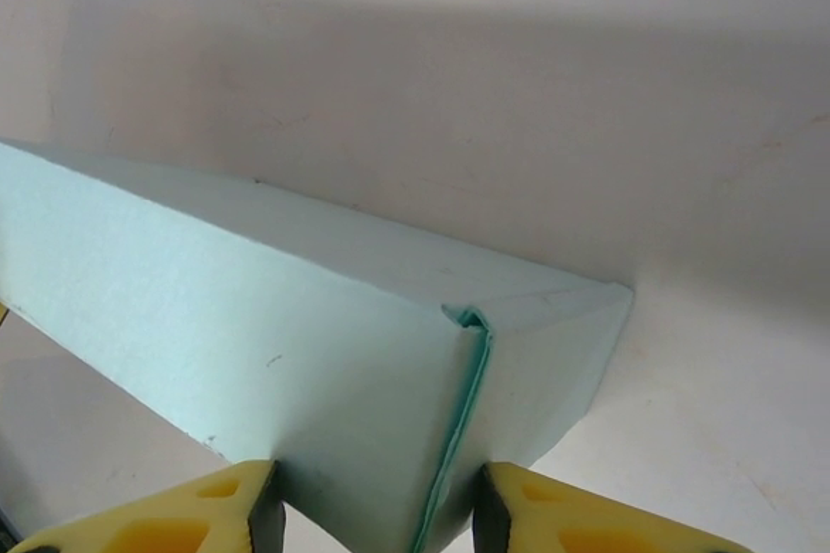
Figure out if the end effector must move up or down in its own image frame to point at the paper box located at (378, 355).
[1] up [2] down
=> 1
